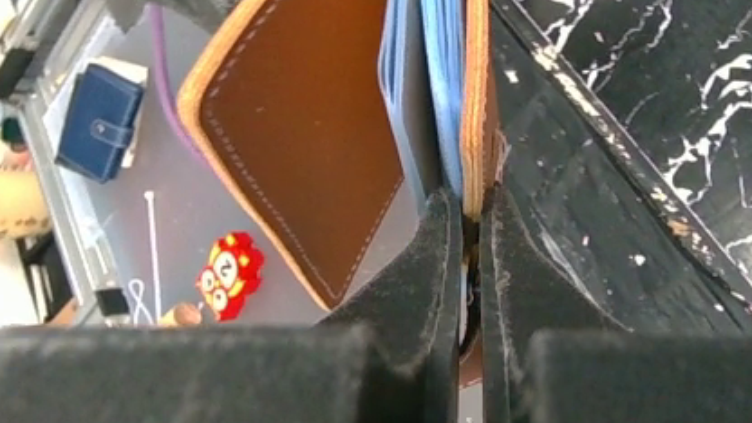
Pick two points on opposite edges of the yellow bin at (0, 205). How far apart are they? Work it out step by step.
True size ≈ 21.1 cm
Edges: (3, 170), (3, 237)
Size in the image = 237 − 170 = 67 px
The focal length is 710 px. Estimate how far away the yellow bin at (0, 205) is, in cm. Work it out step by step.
Distance = focal length × true size / size in the image = 710 × 21.1 / 67 = 223.6 cm
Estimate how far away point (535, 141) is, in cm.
47.3
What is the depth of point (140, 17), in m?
0.764
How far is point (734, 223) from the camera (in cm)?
39.3
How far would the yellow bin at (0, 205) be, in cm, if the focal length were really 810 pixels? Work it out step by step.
Distance = focal length × true size / size in the image = 810 × 21.1 / 67 = 255.1 cm
